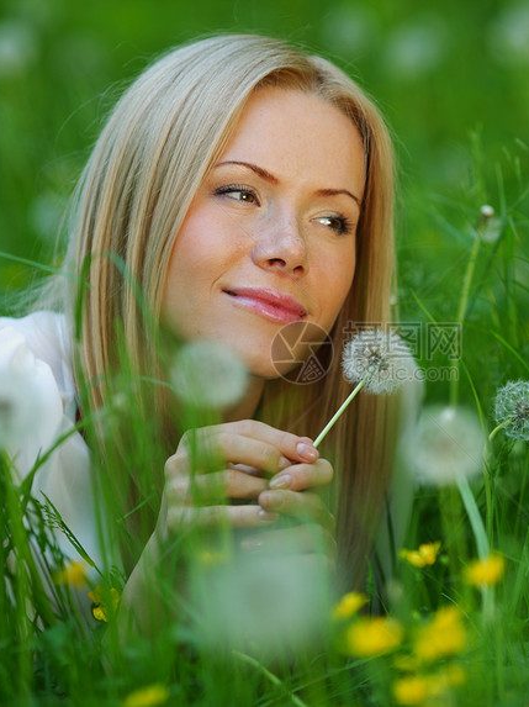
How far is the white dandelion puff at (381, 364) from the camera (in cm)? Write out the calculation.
Edges: (340, 363), (417, 363)
Actual size ≈ 4.4 cm
Size in pixels = 417 - 340 = 77 px
Focal length ≈ 2550 px
Depth = focal length * actual size / size in pixels = 2550 * 4.4 / 77 = 145.7 cm
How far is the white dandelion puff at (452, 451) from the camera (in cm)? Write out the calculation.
Edges: (447, 405), (447, 486)
Actual size ≈ 4.7 cm
Size in pixels = 486 - 405 = 81 px
Depth = focal length * actual size / size in pixels = 2550 * 4.7 / 81 = 148.0 cm
